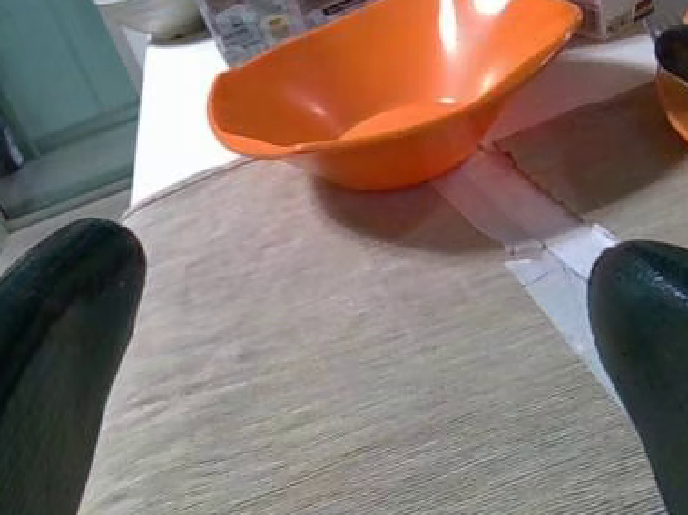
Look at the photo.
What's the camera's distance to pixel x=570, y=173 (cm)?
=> Approximately 35.4 centimetres
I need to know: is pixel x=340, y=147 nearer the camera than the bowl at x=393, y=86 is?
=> Yes
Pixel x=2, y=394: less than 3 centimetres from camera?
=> No
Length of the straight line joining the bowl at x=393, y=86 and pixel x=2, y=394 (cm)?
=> Approximately 41.3 centimetres
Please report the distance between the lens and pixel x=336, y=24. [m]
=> Approximately 0.467 metres
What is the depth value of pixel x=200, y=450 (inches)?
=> Approximately 10.6 inches
